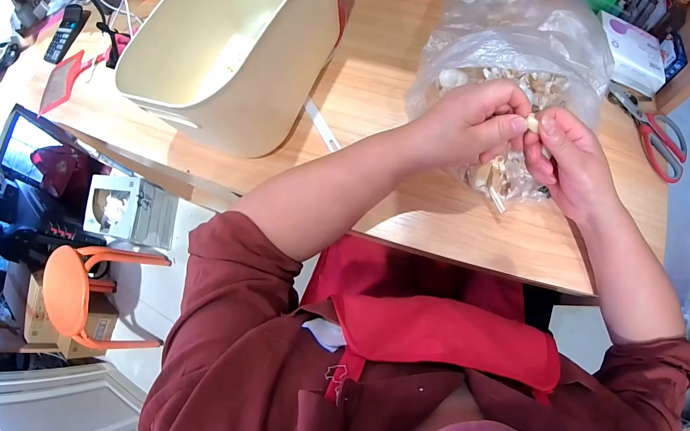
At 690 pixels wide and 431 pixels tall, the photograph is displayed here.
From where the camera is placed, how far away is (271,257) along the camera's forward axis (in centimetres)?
31.7

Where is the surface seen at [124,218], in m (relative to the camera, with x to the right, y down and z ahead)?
(-0.787, 0.026, 1.062)

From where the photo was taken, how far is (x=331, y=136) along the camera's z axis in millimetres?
391

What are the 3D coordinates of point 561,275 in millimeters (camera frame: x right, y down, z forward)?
(232, 71, 323)

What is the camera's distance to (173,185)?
1.118 metres

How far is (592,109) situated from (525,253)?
16.9cm

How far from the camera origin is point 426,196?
1.194 ft

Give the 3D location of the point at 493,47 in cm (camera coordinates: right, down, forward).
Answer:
(12.4, -14.4, 25.5)

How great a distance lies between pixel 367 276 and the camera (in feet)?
1.940

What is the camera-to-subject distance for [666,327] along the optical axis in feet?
0.758

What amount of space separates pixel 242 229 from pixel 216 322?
0.315 feet

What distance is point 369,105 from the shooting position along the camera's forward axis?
1.294ft

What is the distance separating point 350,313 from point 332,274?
0.301 m

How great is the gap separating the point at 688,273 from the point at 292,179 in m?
1.615

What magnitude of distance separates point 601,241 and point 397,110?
266mm

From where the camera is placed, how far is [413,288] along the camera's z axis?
682mm

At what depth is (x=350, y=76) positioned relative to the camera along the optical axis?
40.7 cm

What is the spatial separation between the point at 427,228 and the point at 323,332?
0.516ft
